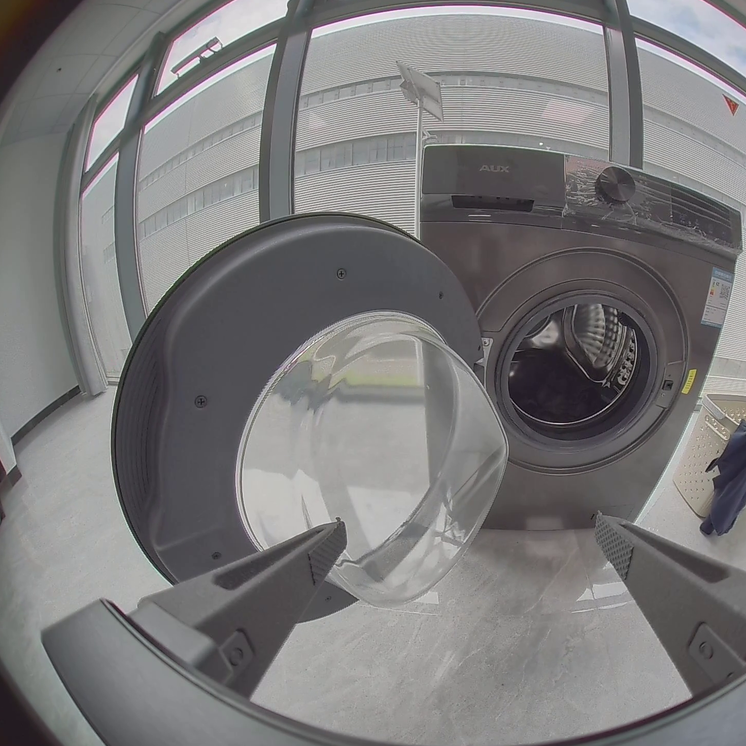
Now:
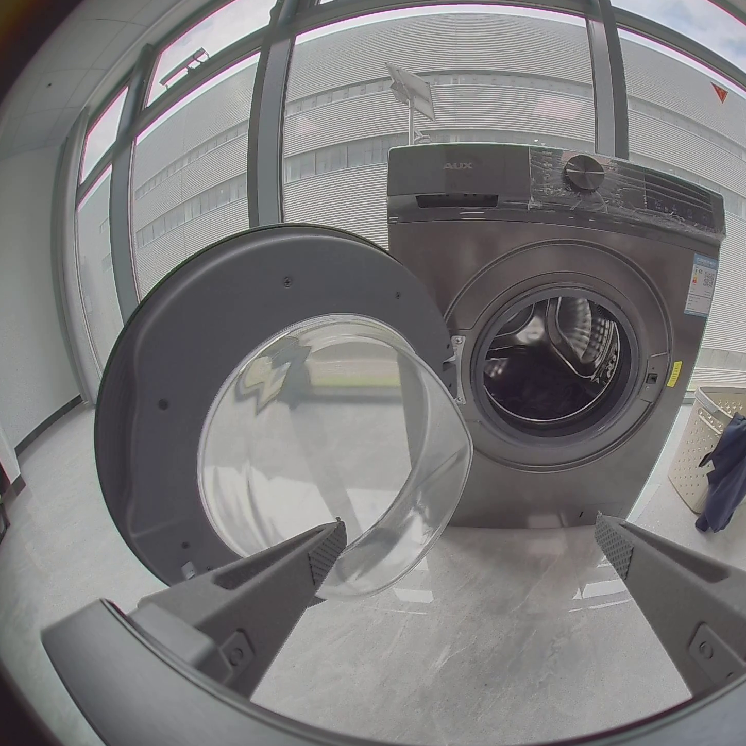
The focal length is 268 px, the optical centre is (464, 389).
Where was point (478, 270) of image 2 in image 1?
[509, 273]
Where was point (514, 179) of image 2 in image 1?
[550, 185]
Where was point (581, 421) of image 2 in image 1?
[597, 425]
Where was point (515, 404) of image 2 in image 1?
[531, 407]
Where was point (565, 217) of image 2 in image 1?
[596, 225]
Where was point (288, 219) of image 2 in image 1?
[298, 213]
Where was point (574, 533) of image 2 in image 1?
[583, 535]
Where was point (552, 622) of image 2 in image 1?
[565, 622]
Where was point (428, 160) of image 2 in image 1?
[465, 160]
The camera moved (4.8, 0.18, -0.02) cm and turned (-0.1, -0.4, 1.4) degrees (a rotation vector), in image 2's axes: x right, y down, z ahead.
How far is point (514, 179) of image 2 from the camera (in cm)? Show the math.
Same point in image 1: (550, 185)
Lens distortion: too large to triangulate
Depth ≈ 32.7 cm
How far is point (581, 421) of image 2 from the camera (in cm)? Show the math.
Same point in image 1: (597, 425)
Lens distortion: too large to triangulate
Depth ≈ 56.0 cm
